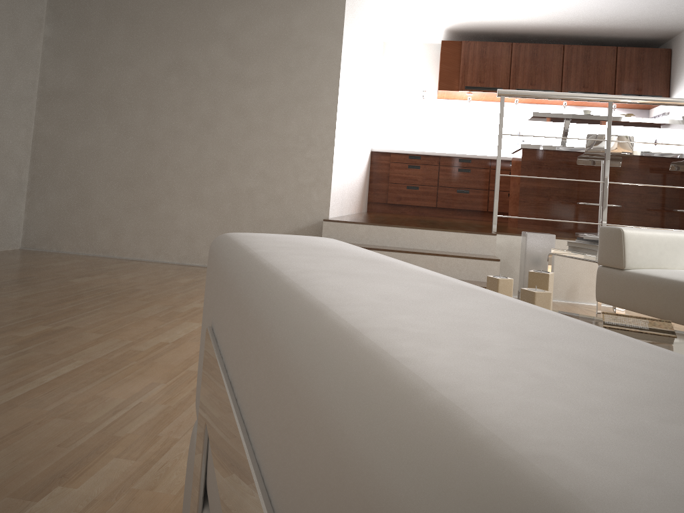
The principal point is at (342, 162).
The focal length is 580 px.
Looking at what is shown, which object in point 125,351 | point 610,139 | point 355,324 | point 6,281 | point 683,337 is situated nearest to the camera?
point 355,324

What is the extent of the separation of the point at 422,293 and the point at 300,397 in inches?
4.5

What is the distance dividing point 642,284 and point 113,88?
398 centimetres

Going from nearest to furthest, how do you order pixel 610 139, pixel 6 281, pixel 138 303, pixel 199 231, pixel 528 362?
1. pixel 528 362
2. pixel 138 303
3. pixel 6 281
4. pixel 610 139
5. pixel 199 231

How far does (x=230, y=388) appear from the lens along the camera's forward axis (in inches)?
14.4

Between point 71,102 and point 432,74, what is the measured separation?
4.77 m

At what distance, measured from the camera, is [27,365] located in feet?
6.24

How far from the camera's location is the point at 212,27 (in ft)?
15.2

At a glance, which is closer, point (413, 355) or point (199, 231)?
point (413, 355)

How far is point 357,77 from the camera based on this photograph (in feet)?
18.2

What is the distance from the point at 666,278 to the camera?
2.61 meters

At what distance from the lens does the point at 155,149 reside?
4.63 meters

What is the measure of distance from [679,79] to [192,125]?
18.1 feet

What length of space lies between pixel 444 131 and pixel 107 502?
7092 millimetres

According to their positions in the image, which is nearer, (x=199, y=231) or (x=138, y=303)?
(x=138, y=303)

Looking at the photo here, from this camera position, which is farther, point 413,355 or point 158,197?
point 158,197

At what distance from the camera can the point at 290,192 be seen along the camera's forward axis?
14.6ft

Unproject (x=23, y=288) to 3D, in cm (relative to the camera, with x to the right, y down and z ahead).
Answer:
(-171, 67, 313)

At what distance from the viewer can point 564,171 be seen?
542 cm

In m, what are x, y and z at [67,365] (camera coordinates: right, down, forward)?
(-0.91, 0.67, 1.93)

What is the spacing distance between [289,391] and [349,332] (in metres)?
0.03

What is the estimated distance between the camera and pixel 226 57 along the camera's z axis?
4601 mm

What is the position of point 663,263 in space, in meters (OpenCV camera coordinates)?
(1.60, 0.50, 2.91)
